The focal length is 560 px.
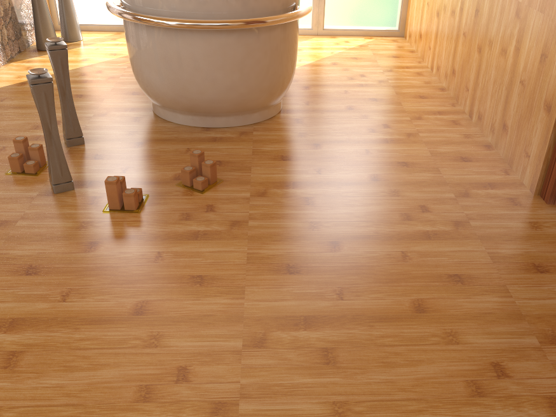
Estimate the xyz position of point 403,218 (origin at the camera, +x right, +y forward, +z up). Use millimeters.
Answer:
(477, 2123, -40)

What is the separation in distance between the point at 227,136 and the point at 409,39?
7.32ft

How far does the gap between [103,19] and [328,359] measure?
12.5 ft

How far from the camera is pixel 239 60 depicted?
255cm

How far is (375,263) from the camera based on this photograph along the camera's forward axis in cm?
188

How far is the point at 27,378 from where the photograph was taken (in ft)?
4.73

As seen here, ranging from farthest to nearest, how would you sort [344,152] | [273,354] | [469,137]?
[469,137], [344,152], [273,354]

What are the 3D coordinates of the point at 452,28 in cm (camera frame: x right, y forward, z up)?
(104, 333, 107)

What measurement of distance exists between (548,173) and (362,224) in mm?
805

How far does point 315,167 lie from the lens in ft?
8.15

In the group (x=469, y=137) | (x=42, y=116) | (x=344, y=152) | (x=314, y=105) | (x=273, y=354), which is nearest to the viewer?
(x=273, y=354)

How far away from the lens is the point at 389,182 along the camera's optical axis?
2371mm

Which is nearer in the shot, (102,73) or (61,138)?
(61,138)

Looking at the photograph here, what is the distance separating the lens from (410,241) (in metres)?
1.99

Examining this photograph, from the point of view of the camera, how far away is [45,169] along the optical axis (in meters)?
2.43

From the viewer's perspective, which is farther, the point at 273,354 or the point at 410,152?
the point at 410,152

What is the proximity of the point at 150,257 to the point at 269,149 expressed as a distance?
0.95 meters

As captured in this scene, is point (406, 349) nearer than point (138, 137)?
Yes

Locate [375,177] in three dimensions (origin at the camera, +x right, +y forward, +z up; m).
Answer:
(0.42, 2.41, 0.14)

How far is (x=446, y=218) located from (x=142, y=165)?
1.30 m

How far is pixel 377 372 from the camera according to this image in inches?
57.7

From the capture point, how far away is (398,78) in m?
3.59

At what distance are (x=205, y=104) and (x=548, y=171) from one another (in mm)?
1537
